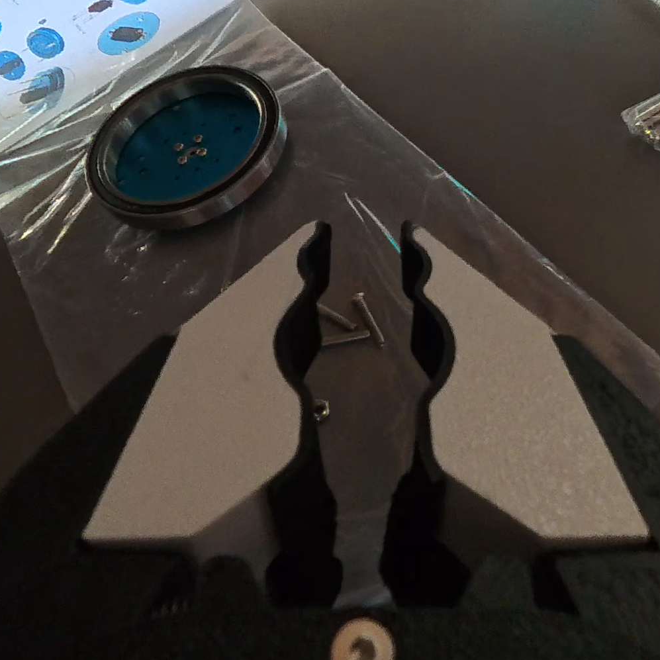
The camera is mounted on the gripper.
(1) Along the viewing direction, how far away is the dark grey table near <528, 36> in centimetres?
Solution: I'd say 24.0 cm.
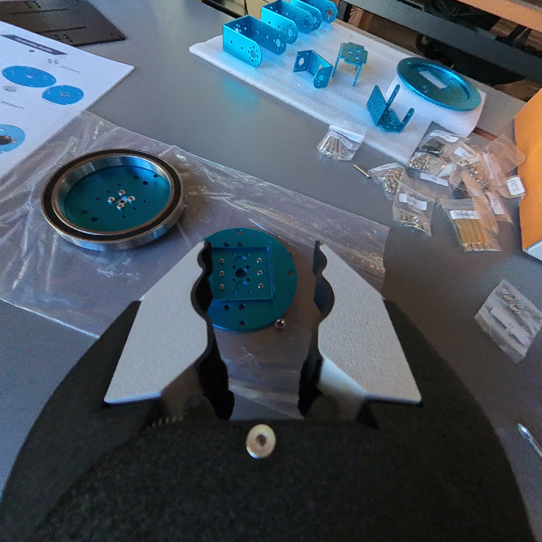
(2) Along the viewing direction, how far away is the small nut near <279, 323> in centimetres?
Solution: I'd say 16.8 cm.
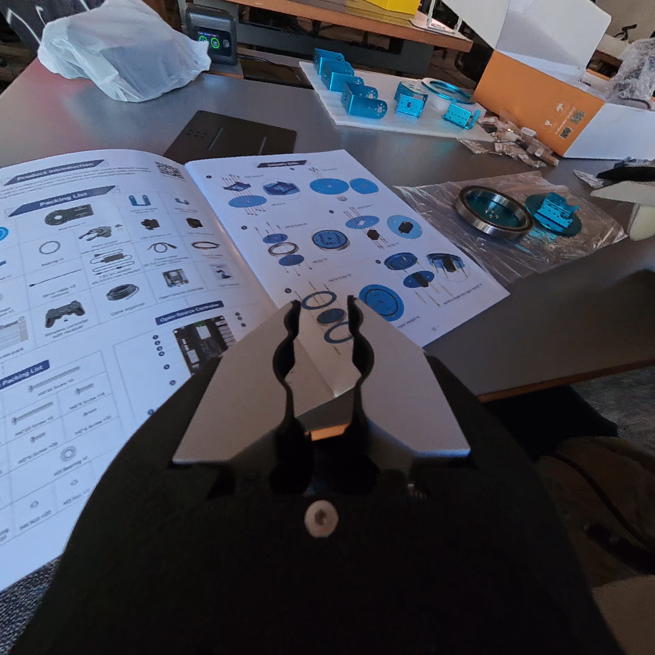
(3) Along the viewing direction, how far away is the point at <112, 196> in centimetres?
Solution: I'd say 21.3 cm.
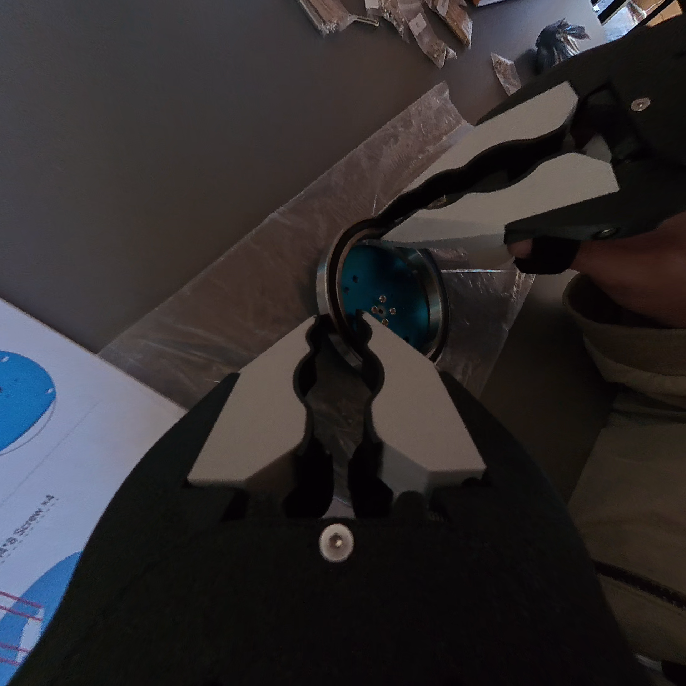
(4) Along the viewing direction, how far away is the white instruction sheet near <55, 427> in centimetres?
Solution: I'd say 10.3 cm.
